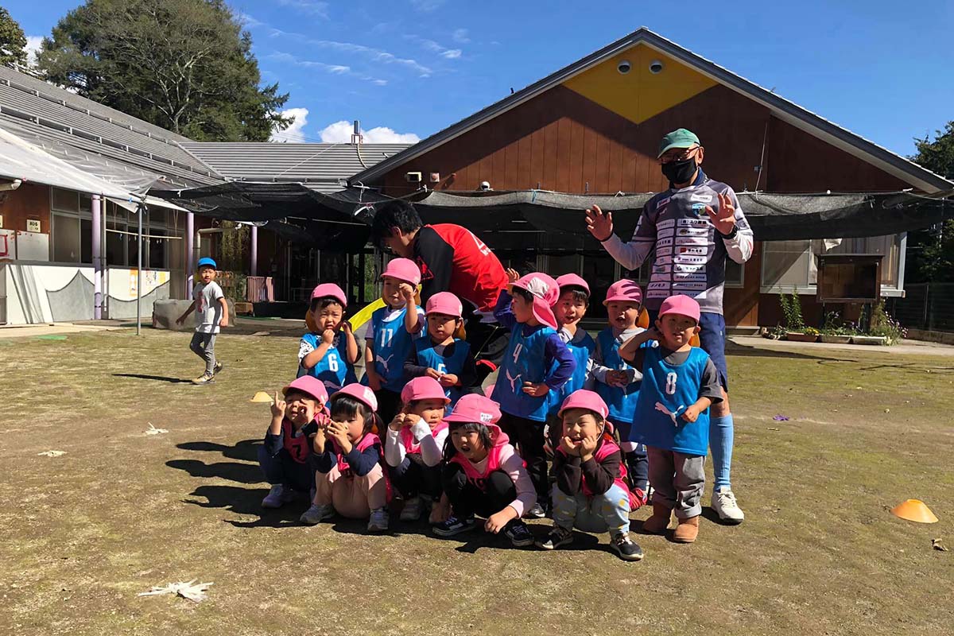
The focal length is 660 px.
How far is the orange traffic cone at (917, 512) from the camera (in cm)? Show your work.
Edges: (891, 510), (938, 519)
Actual size ≈ 25.8 cm
Apparent size = √((938 - 891)² + (519 - 510)²) = 48 px
Depth = focal length · actual size / apparent size = 660 · 25.8 / 48 = 354.8 cm
